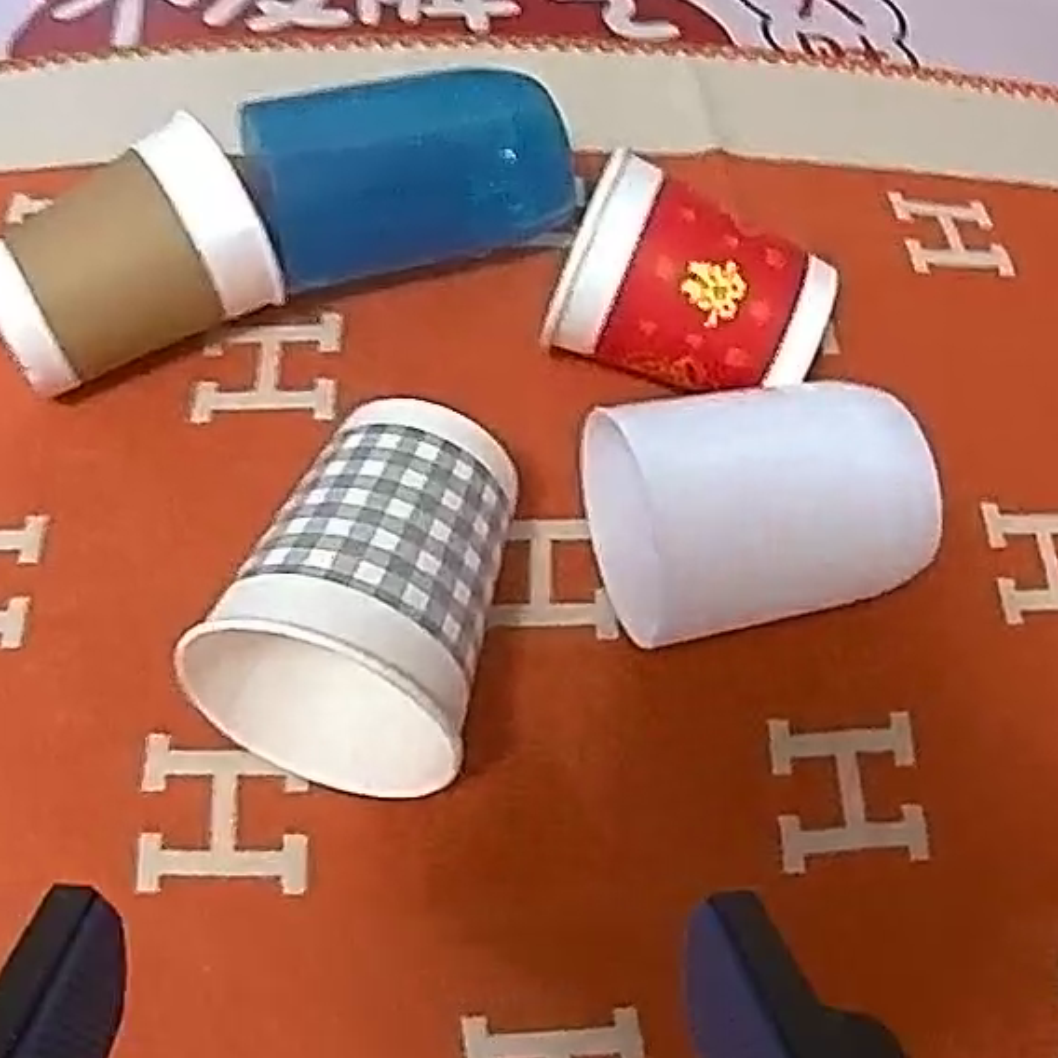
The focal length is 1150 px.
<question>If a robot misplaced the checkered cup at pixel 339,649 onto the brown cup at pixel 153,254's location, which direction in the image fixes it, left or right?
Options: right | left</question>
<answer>right</answer>
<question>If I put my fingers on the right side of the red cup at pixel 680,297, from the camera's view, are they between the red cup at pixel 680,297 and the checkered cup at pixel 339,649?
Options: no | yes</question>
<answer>no</answer>
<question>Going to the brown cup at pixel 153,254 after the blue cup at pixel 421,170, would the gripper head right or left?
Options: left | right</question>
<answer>left</answer>
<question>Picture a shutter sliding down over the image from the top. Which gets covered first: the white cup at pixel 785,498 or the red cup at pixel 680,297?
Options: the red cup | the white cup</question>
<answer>the red cup</answer>
